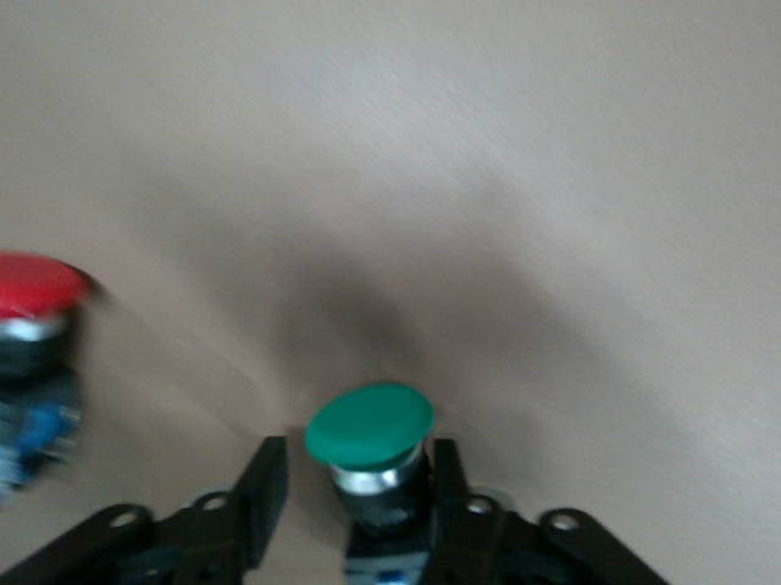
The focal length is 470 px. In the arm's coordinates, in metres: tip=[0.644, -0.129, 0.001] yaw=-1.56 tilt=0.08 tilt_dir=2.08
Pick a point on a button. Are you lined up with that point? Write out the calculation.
Button: at (369, 427)
Going straight down, the gripper lands at: (362, 466)
Gap right in the picture ≈ 0.004 m
Gap up in the picture ≈ 0.024 m
Picture right, in the arm's axes = (cos(yaw), sin(yaw)) = (cos(-1.56), sin(-1.56)) = (0.011, -1.000)
Picture up, in the arm's axes = (-sin(yaw), cos(yaw)) = (1.000, 0.011)
Move = gap right × picture right + gap up × picture up = 0.004 × (0.011, -1.000) + 0.024 × (1.000, 0.011) = (0.024, -0.004) m
New position = tip + move = (0.644, -0.129) + (0.024, -0.004) = (0.668, -0.133) m
Distance to move = √(0.024² + (-0.004)²) = 0.024 m
Lined up (within 0.02 m)? 0.024 ≥ 0.02, so no
